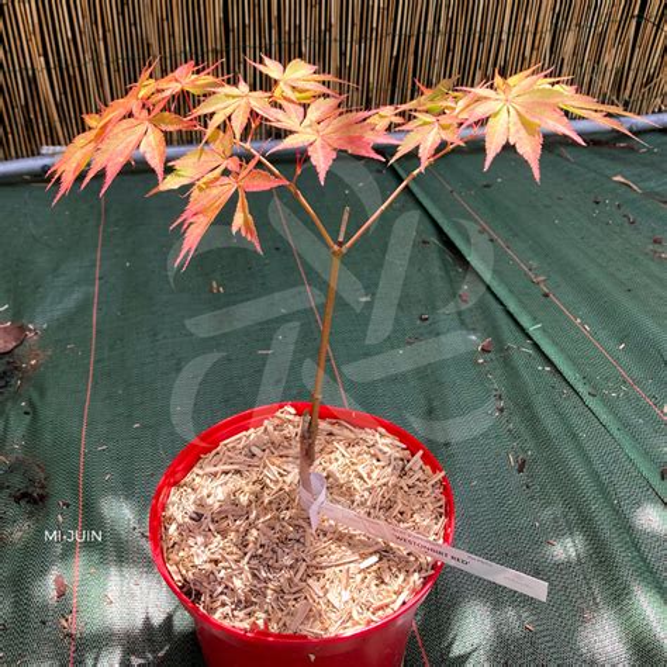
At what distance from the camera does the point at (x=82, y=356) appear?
36.5 in
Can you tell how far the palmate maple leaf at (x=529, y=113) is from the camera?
21.7 in
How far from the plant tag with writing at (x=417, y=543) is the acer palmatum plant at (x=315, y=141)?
9.4 in
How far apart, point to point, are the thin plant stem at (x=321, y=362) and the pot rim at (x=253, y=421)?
4.2 in
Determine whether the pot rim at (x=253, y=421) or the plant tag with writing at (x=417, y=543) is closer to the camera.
The plant tag with writing
